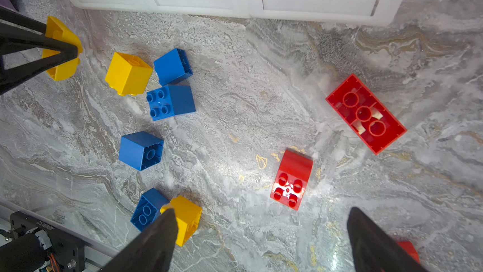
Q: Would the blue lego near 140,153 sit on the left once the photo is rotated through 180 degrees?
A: no
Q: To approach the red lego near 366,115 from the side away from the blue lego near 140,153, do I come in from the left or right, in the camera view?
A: right
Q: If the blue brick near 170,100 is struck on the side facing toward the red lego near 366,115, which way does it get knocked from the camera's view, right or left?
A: left
